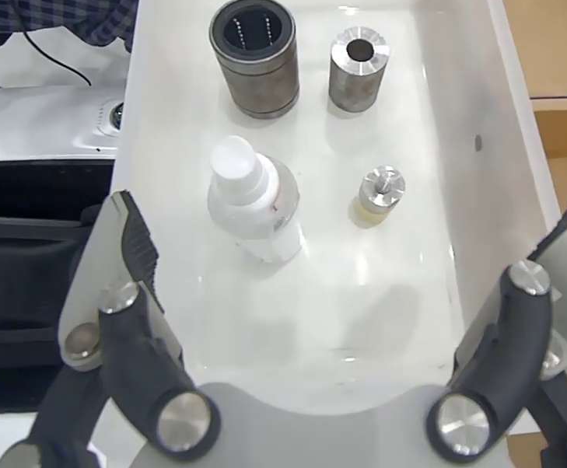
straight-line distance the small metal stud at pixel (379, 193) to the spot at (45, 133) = 53.3 cm
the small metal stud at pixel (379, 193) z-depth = 21.0 cm
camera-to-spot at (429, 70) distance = 26.3 cm
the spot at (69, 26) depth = 49.5 cm
